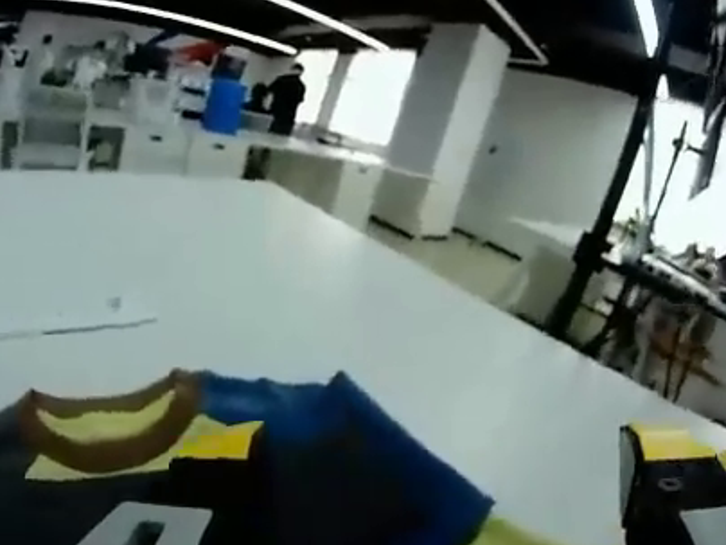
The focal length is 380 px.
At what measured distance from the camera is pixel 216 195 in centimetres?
74.3

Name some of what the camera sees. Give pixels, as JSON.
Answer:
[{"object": "garment", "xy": [123, 475]}, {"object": "thin white strip", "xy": [17, 335]}]

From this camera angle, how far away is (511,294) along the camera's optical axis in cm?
230.7

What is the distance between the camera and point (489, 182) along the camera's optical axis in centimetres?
479.4

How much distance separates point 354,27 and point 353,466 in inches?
233.03

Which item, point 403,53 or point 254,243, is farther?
point 403,53

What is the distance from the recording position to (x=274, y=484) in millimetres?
191

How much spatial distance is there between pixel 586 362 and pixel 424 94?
175.64 inches

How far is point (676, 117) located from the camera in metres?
2.863

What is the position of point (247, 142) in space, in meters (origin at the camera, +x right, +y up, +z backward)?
(-0.765, 0.800, -2.256)

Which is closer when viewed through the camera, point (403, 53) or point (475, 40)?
point (475, 40)

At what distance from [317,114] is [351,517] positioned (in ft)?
20.914

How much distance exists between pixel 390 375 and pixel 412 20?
17.207ft

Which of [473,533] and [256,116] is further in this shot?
[256,116]

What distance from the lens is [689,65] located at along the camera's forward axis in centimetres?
230.4

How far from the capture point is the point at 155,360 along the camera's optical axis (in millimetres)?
261

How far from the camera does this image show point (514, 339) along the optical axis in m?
0.465

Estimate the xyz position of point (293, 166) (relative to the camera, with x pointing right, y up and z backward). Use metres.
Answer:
(-0.614, 0.889, -3.145)
